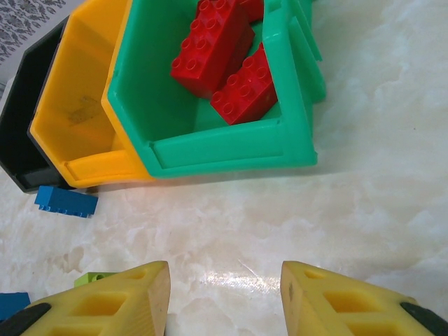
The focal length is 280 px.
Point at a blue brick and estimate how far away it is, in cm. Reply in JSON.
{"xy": [52, 199], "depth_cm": 26.1}
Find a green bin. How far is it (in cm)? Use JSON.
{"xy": [180, 138], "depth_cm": 17.6}
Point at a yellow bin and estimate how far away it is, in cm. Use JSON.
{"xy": [81, 136], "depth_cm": 27.7}
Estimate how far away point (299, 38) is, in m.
0.126
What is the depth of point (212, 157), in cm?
17.0
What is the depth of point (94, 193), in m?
0.306
